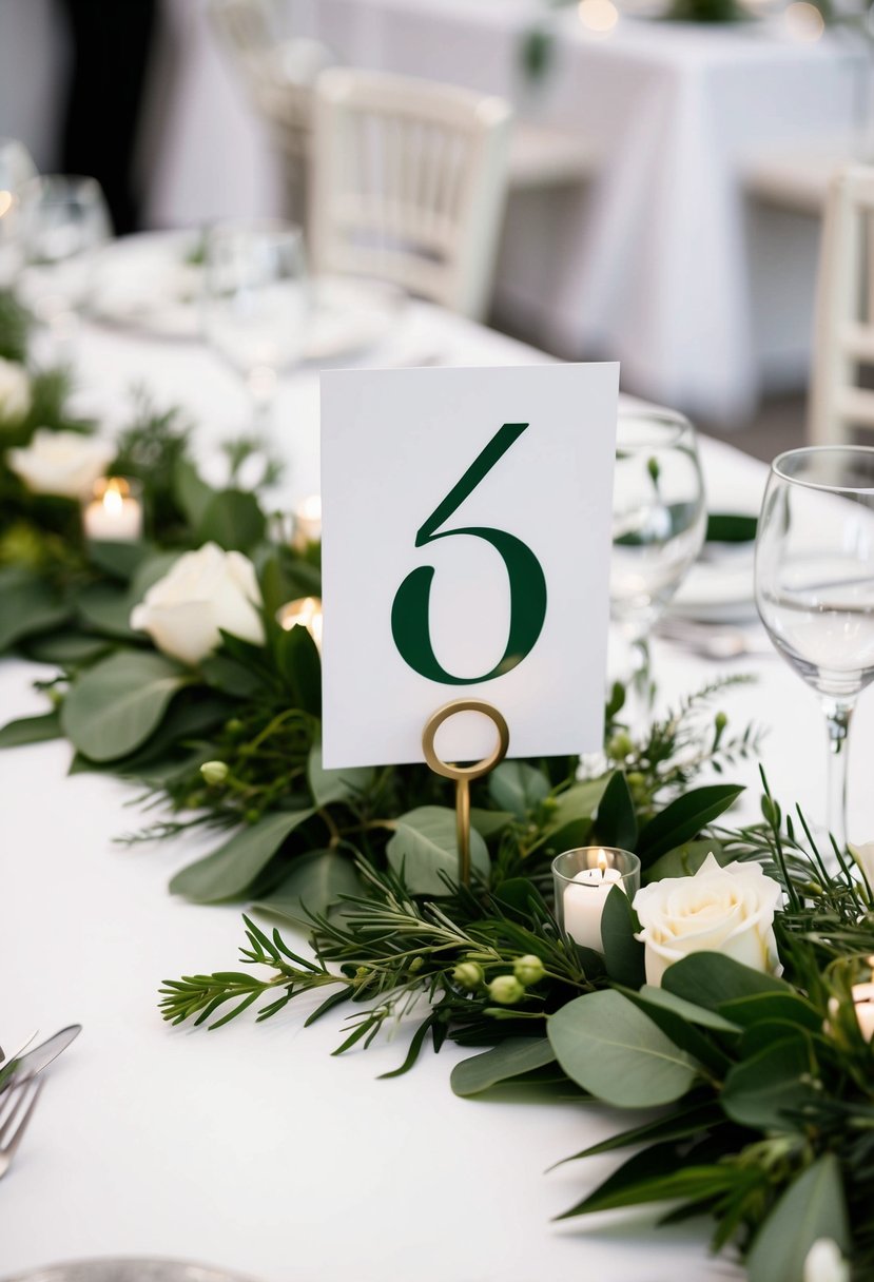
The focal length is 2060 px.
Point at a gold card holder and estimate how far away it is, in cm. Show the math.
Pixel: (464, 771)
Edges: (462, 884), (465, 699)
Size in the image = √((465 - 462)² + (884 - 699)²) = 185 px
Real size ≈ 8.5 cm
Distance from the camera = focal length · real size / size in the image = 2060 · 8.5 / 185 = 94.6 cm
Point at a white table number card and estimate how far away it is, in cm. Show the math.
Pixel: (464, 557)
Edges: (445, 757), (483, 372)
Size in the image = √((483 - 445)² + (757 - 372)²) = 387 px
Real size ≈ 17.7 cm
Distance from the camera = focal length · real size / size in the image = 2060 · 17.7 / 387 = 94.2 cm
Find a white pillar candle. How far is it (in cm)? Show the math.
Pixel: (588, 902)
Edges: (578, 943), (602, 854)
Size in the image = √((602 - 578)² + (943 - 854)²) = 92 px
Real size ≈ 3.9 cm
Distance from the camera = focal length · real size / size in the image = 2060 · 3.9 / 92 = 87.3 cm
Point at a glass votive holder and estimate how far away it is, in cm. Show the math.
Pixel: (590, 889)
Edges: (566, 933), (613, 847)
Size in the image = √((613 - 566)² + (933 - 847)²) = 98 px
Real size ≈ 4.3 cm
Distance from the camera = focal length · real size / size in the image = 2060 · 4.3 / 98 = 90.4 cm
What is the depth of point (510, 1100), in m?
0.87
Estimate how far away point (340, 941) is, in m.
0.92
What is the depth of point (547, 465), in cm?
93.7
